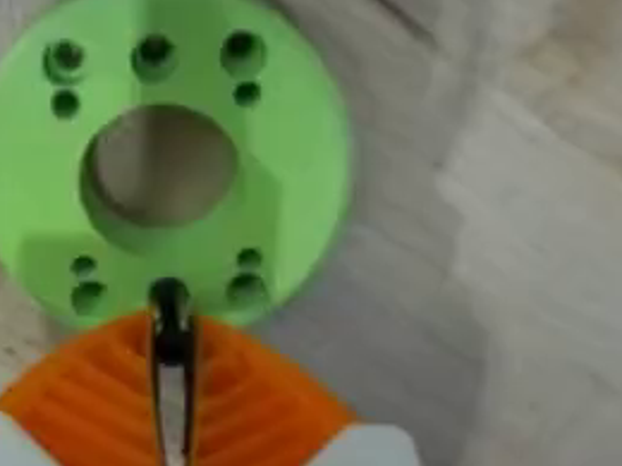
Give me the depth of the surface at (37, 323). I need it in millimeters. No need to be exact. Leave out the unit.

233

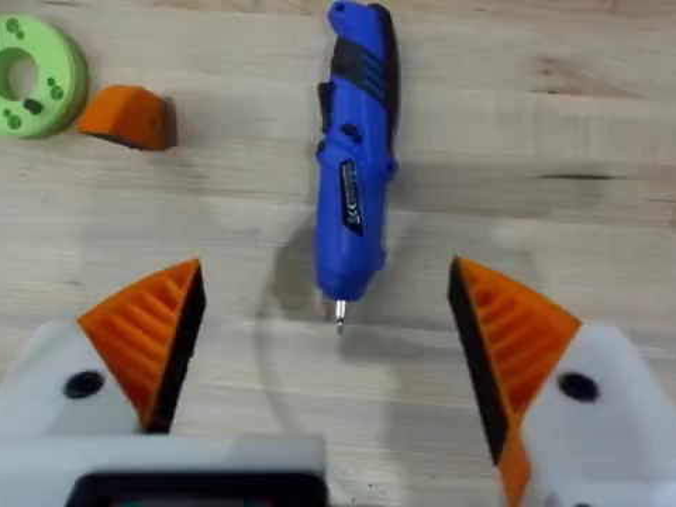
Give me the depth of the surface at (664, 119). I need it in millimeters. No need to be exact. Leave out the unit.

375

